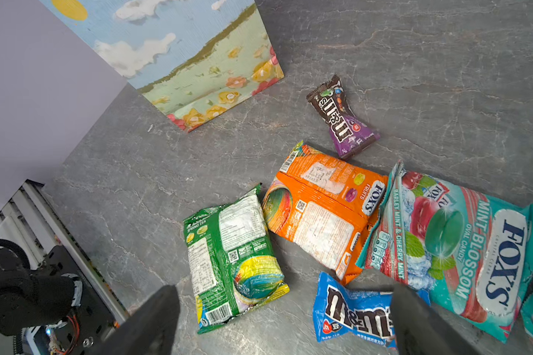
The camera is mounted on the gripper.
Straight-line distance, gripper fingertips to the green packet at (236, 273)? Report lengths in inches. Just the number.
9.2
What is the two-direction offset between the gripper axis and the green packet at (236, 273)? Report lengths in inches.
left 2.3, down 6.6
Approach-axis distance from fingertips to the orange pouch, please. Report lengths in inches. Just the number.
7.7
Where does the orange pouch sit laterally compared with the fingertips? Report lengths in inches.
right 1.9
